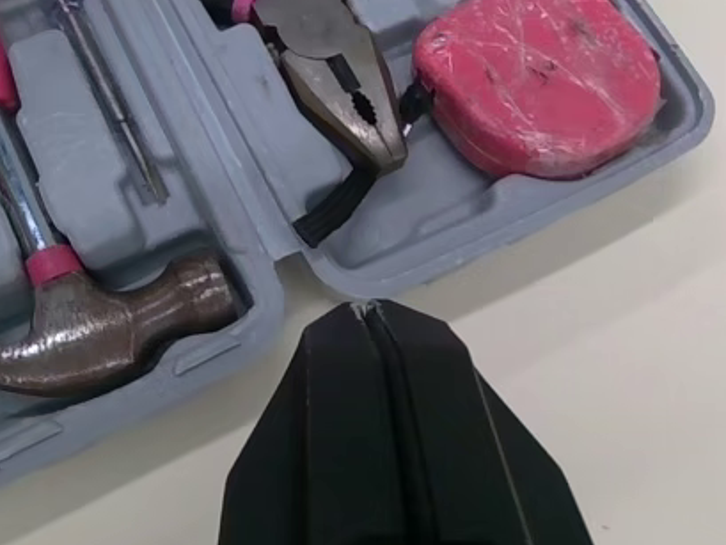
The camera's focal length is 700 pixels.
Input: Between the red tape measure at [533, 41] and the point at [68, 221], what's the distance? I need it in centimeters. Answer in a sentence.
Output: The straight-line distance between the red tape measure at [533, 41] and the point at [68, 221] is 12.5 centimetres.
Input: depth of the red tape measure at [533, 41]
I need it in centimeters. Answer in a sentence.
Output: The red tape measure at [533, 41] lies at roughly 18.2 centimetres from the camera.
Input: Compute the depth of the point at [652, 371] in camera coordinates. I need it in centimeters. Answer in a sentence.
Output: The image puts the point at [652, 371] at a depth of 18.5 centimetres.
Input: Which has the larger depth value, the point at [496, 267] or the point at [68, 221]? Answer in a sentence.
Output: In terms of distance to the camera, between the point at [496, 267] and the point at [68, 221] the larger belongs to the point at [496, 267].
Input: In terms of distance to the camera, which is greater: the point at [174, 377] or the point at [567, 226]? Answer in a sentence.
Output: Given the point at [174, 377] and the point at [567, 226], the farther one from the lens is the point at [567, 226].
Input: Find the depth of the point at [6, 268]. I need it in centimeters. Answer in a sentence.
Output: The estimated depth of the point at [6, 268] from the camera is 15.4 centimetres.
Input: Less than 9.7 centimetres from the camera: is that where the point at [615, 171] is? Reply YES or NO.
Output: NO.
